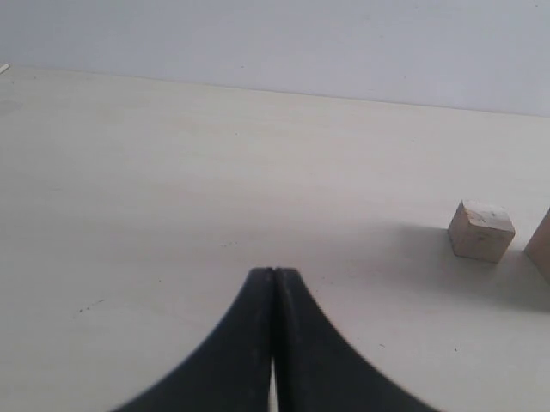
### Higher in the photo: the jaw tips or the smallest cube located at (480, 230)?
The smallest cube located at (480, 230) is higher in the photo.

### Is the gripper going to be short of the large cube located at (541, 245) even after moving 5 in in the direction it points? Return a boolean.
true

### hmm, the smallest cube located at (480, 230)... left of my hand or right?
To reach the smallest cube located at (480, 230), the hand has to go right.

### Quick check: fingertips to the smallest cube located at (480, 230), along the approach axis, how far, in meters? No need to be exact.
For the fingertips to be even with the smallest cube located at (480, 230), the arm must advance 0.24 m.

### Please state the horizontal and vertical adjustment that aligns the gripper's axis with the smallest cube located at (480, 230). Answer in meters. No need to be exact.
To line the gripper up with the smallest cube located at (480, 230) in its own frame, it should move 0.18 m to the right and 0.10 m down.

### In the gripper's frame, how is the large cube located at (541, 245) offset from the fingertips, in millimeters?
In the gripper's own frame, the offset from the fingertips to the large cube located at (541, 245) is 244 mm to the right, 116 mm down and 247 mm forward.

